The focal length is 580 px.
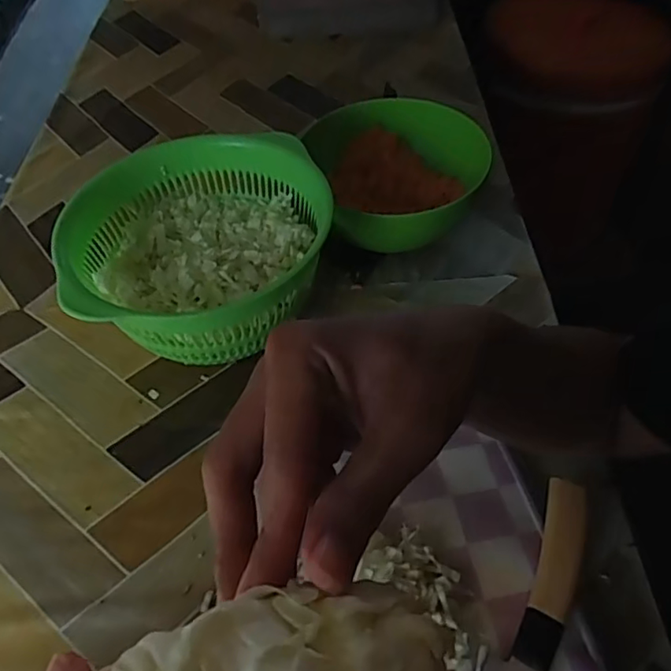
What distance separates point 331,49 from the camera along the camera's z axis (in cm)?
89.9

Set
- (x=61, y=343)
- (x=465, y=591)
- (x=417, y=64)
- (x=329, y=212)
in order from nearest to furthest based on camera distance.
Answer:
(x=465, y=591) → (x=329, y=212) → (x=61, y=343) → (x=417, y=64)

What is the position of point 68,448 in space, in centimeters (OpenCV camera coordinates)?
(-22.2, 9.4, 48.4)

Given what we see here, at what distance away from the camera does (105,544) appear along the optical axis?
431mm

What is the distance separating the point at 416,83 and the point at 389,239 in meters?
0.376

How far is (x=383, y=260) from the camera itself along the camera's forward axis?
58.7 centimetres

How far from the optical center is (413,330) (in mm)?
226

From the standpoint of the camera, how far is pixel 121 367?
530 mm

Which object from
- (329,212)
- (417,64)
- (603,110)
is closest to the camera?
(329,212)

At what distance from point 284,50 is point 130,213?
1.640 feet

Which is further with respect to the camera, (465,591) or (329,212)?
(329,212)

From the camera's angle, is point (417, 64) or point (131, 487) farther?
point (417, 64)

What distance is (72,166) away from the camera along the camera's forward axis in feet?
2.357

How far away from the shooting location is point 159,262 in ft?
1.667

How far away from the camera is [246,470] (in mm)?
205

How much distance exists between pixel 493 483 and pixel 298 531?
28.5 cm

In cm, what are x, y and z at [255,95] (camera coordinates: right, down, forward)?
(-10.8, -32.3, 78.5)

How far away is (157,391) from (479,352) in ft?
1.148

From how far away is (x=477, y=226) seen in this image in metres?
0.617

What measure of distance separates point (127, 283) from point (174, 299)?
50 mm

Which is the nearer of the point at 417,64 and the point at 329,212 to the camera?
the point at 329,212

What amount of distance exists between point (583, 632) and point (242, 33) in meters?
0.892

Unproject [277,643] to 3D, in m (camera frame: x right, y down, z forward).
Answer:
(-0.015, 0.080, 0.151)
